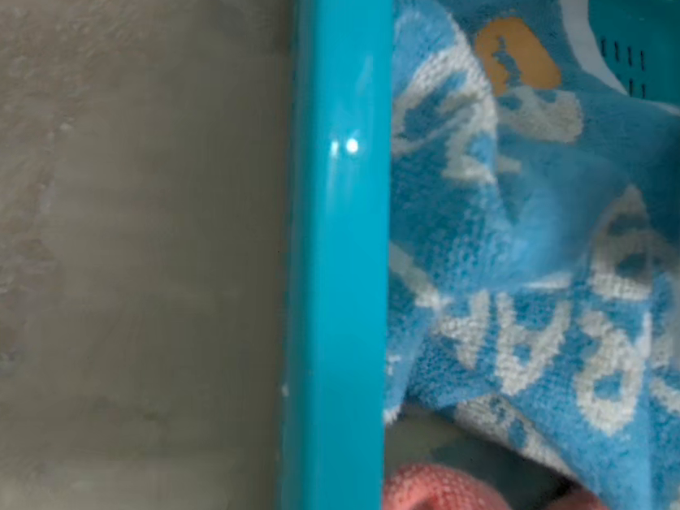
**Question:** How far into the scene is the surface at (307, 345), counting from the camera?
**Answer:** Relative to the camera, the surface at (307, 345) sits at a depth of 6.5 centimeters.

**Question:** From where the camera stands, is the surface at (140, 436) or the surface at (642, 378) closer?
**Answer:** Comparing the surface at (140, 436) with the surface at (642, 378), the nearer to the camera is the surface at (642, 378).

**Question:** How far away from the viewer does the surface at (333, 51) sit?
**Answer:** The picture puts the surface at (333, 51) at a depth of 7.0 centimeters.

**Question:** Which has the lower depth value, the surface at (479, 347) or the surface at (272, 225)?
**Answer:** Between the surface at (479, 347) and the surface at (272, 225), the one more in the foreground is the surface at (479, 347).

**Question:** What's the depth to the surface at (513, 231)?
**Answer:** The surface at (513, 231) is at a depth of 10.1 centimeters.

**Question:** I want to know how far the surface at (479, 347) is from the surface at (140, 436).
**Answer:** A straight line from the surface at (479, 347) to the surface at (140, 436) would be 10.0 centimeters long.

